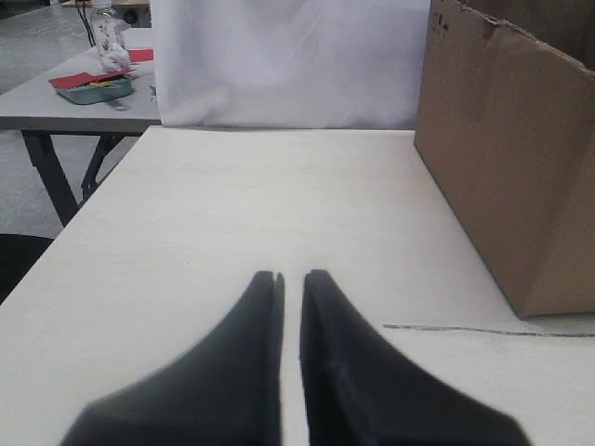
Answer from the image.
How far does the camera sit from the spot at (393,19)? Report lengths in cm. 59.9 centimeters, roughly.
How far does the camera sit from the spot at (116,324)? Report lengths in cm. 36.2 centimeters, roughly.
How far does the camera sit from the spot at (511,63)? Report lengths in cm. 34.7 centimeters, roughly.
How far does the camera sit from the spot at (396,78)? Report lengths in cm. 64.0 centimeters, roughly.
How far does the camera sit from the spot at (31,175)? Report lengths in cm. 195.4 centimeters, roughly.
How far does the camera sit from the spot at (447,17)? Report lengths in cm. 48.1 centimeters, roughly.
